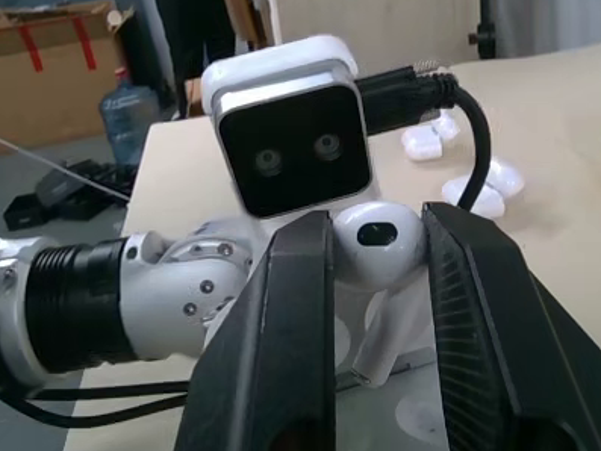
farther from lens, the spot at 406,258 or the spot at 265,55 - the spot at 265,55
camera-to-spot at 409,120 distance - 0.190 metres
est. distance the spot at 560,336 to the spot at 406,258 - 0.036 metres
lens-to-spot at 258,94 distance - 0.164 metres
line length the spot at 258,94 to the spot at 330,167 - 0.030 metres
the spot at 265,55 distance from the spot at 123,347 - 0.154 metres
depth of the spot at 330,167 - 0.173 metres
